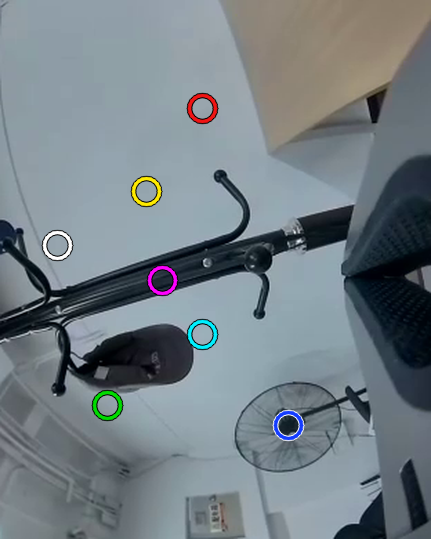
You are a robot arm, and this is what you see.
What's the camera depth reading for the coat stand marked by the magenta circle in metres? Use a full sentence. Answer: The distance from the camera to the coat stand marked by the magenta circle comes out to 0.30 metres.
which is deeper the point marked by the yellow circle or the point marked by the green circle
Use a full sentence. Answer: Of the point marked by the yellow circle and the point marked by the green circle, the camera is farther from the point marked by the green circle.
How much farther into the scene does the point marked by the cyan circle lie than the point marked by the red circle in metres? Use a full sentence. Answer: How much farther the point marked by the cyan circle is than the point marked by the red circle from the camera: 0.41 metres.
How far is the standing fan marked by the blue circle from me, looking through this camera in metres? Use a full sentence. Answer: From where the picture was taken, the standing fan marked by the blue circle is about 1.28 metres away.
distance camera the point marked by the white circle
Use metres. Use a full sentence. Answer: Along the camera's viewing axis, the point marked by the white circle is 1.23 metres out.
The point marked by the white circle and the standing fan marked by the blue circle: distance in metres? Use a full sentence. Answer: In the real scene, the point marked by the white circle and the standing fan marked by the blue circle are separated by 2.05 metres, point to point.
